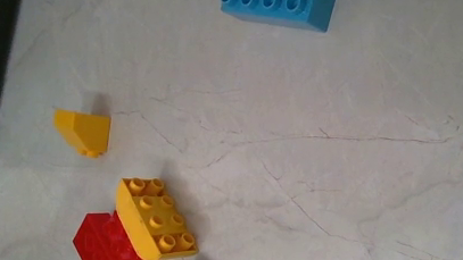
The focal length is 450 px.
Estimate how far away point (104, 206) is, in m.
0.366
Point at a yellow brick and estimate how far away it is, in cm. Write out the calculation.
Location: (158, 233)
Opposite edges: (126, 232), (176, 207)
Apparent size = √((176 − 126)² + (232 − 207)²) = 56 px
Real size ≈ 3.7 cm
Distance from the camera = focal length × real size / apparent size = 450 × 3.7 / 56 = 29.7 cm
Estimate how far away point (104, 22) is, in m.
0.370
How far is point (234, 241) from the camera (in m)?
0.275
